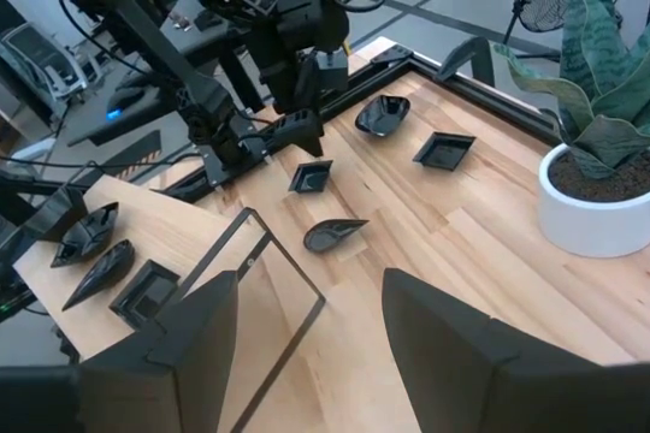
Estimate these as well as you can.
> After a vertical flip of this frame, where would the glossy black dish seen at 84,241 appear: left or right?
left
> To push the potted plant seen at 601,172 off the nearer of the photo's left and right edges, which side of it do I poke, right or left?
left
